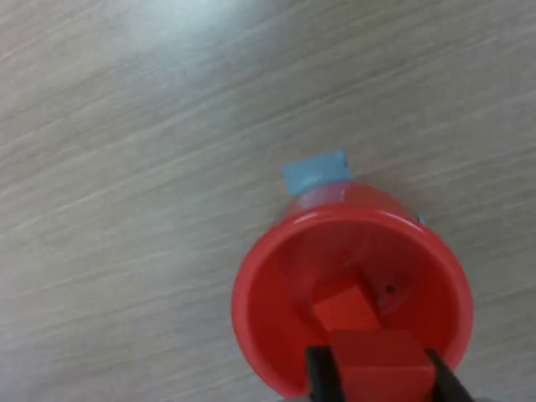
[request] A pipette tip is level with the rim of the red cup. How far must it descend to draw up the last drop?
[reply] about 7.3 centimeters
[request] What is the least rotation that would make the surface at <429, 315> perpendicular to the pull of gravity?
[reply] about 89°
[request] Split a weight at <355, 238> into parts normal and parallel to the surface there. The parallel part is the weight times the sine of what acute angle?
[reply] about 5°
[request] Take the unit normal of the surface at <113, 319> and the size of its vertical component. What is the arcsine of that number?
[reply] about 90°
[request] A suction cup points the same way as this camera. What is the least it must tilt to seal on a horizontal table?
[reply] about 18°
